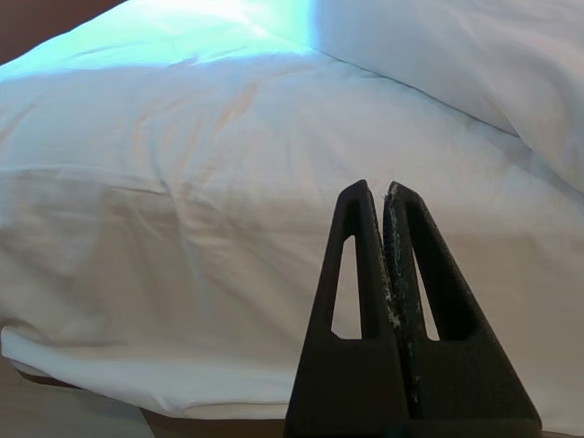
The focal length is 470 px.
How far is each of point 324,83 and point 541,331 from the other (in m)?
0.311

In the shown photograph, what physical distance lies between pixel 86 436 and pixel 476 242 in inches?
29.95

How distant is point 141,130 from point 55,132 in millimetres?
88

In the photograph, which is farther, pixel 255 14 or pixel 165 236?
pixel 255 14

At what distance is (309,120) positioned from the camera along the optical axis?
43.2 centimetres

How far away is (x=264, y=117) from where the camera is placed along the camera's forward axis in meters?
0.445

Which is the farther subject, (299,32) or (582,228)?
(299,32)

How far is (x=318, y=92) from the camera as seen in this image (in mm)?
465

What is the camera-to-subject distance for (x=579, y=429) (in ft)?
1.363

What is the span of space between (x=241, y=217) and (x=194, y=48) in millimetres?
285

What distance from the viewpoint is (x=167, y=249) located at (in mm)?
444

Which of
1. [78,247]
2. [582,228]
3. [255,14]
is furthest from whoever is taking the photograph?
[255,14]

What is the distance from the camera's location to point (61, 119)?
48.4 centimetres

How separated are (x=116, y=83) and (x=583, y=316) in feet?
1.642

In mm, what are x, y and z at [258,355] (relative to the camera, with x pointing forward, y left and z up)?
(478, 32, -136)

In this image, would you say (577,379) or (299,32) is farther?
(299,32)

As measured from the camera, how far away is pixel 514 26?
345mm

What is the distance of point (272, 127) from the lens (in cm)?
43.2

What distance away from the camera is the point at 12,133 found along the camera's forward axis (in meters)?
0.489

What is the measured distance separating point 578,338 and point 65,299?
19.26 inches

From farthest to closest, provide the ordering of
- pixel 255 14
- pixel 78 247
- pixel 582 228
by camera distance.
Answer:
pixel 255 14 > pixel 78 247 > pixel 582 228

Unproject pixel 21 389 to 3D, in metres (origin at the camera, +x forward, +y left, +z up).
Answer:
(0.922, 0.487, -0.311)

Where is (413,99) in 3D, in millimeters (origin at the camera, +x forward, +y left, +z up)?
(427, -113, 111)
